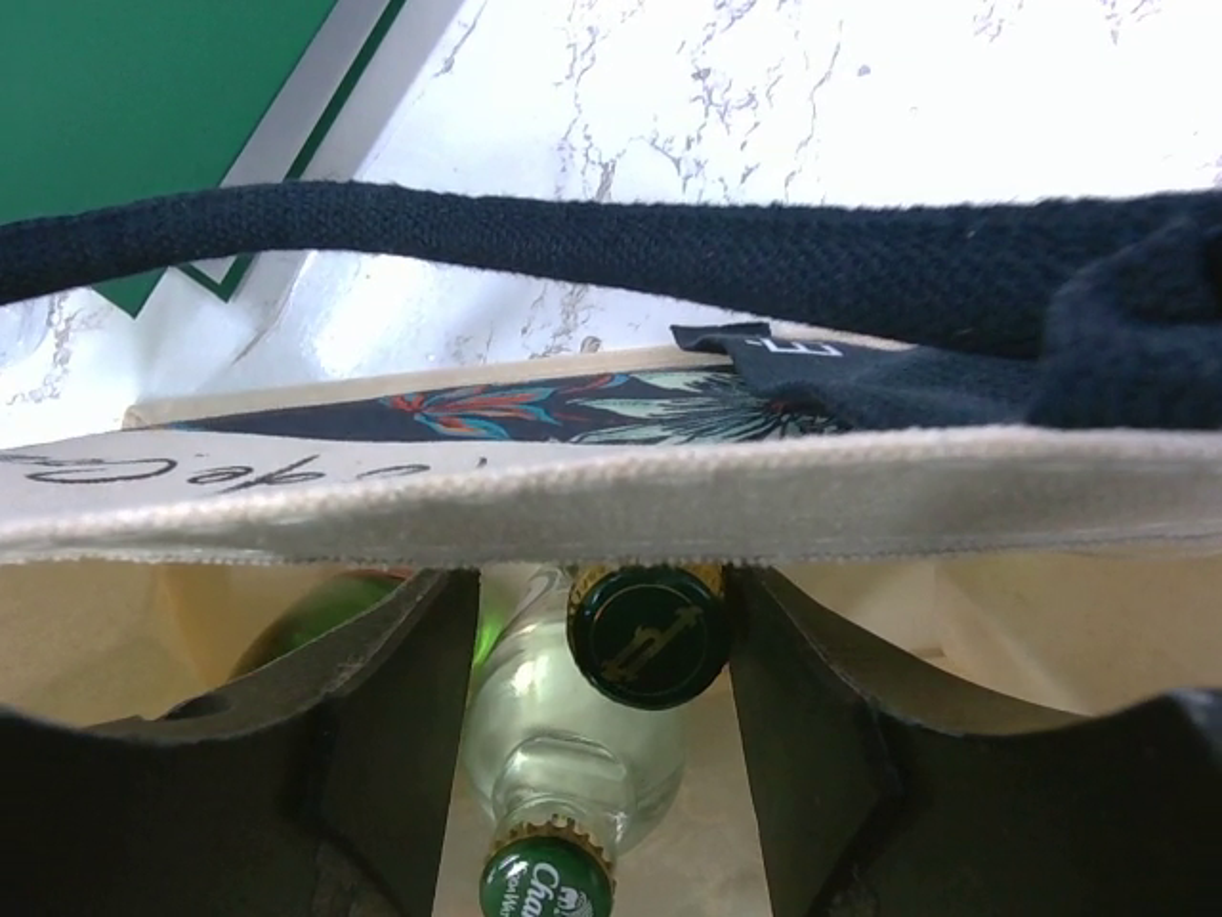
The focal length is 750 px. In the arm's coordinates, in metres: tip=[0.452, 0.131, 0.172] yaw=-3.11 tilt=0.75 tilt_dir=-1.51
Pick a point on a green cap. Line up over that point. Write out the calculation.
Green cap: at (541, 877)
Going straight down, the gripper lands at: (598, 564)
Error right in the image ≈ -0.012 m
Error up in the image ≈ -0.063 m
Image right, in the arm's axes = (cos(yaw), sin(yaw)) = (cos(-3.11), sin(-3.11)) = (-1.000, -0.032)
Image up, in the arm's axes = (-sin(yaw), cos(yaw)) = (0.032, -1.000)
Move = error right * image right + error up * image up = -0.012 * (-1.000, -0.032) + (-0.063) * (0.032, -1.000) = (0.010, 0.063) m
Goal = tip + move = (0.452, 0.131) + (0.010, 0.063) = (0.462, 0.194) m
Distance to move = sqrt(0.010^2 + 0.063^2) = 0.064 m
Lined up already (within 0.02 m)? 0.064 >= 0.02, so no
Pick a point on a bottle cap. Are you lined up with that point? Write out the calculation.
Bottle cap: at (652, 631)
Going straight down, the gripper lands at: (598, 564)
Error right in the image ≈ 0.010 m
Error up in the image ≈ -0.003 m
Image right, in the arm's axes = (cos(yaw), sin(yaw)) = (cos(-3.11), sin(-3.11)) = (-1.000, -0.032)
Image up, in the arm's axes = (-sin(yaw), cos(yaw)) = (0.032, -1.000)
Move = error right * image right + error up * image up = 0.010 * (-1.000, -0.032) + (-0.003) * (0.032, -1.000) = (-0.010, 0.003) m
Goal = tip + move = (0.452, 0.131) + (-0.010, 0.003) = (0.442, 0.134) m
Distance to move = sqrt((-0.010)^2 + 0.003^2) = 0.010 m
Lined up (within 0.02 m)? 0.010 < 0.02, so yes
